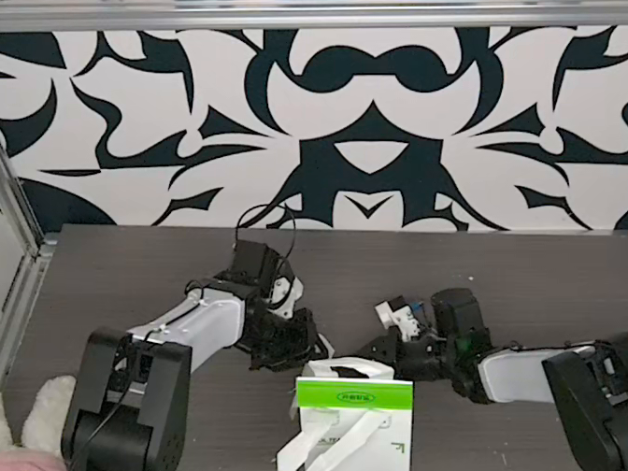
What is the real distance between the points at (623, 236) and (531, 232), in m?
0.160
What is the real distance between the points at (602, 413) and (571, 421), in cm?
3.3
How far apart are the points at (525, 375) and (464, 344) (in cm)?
15.6
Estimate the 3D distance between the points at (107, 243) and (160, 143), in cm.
22.6
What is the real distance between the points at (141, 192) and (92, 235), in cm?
13.1
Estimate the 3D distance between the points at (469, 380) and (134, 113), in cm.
64.5
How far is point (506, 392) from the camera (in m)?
0.832
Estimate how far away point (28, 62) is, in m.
1.013
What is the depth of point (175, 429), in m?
0.631
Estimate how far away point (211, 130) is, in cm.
111.1
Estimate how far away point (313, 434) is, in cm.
70.1
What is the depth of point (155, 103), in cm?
106.9
